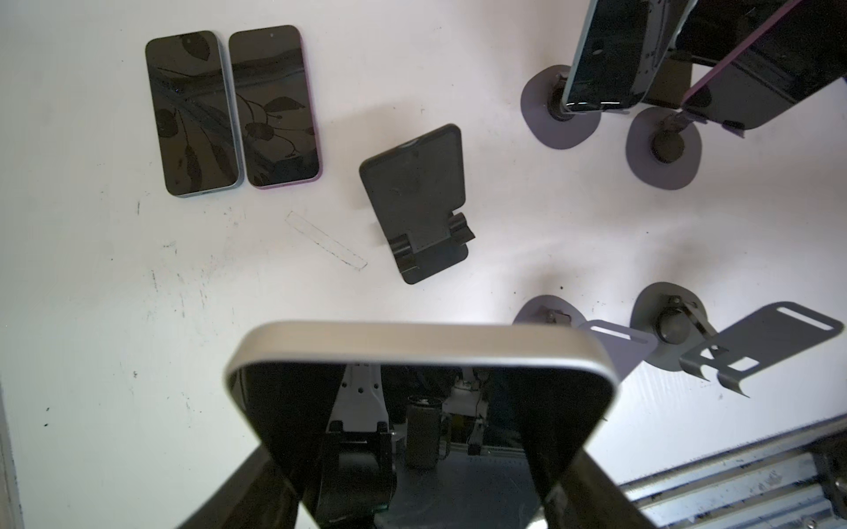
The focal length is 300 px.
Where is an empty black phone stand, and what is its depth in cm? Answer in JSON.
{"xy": [415, 202], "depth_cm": 21.1}
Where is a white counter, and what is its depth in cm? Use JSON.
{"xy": [137, 321], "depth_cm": 27.9}
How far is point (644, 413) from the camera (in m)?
0.298
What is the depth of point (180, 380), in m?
0.278
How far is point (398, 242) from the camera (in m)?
0.242
